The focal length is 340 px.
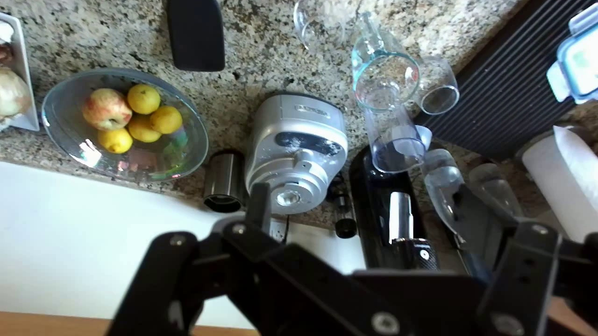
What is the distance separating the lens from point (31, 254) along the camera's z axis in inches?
25.06

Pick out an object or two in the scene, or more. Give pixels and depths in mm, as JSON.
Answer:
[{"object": "granite countertop", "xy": [262, 47], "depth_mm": 658}]

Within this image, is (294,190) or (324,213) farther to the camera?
(324,213)

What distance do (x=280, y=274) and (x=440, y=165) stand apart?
33.49 inches

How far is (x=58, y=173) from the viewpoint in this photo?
739 mm

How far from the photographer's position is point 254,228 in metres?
0.117

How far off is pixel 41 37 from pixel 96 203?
338mm

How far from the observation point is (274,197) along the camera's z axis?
74.0 cm

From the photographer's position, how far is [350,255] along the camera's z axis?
97.9cm

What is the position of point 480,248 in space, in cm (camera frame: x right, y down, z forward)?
(7.3, 3.3, 14.0)

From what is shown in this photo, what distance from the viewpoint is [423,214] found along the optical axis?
1.093 meters

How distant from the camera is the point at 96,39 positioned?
0.625 metres

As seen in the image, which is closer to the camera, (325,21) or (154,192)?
(325,21)

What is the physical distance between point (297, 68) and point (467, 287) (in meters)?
0.654

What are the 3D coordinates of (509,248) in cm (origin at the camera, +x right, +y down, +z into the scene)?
(6.0, 2.3, 9.9)

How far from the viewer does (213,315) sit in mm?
719

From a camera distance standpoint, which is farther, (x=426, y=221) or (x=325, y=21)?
(x=426, y=221)

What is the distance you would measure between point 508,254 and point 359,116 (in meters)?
0.736
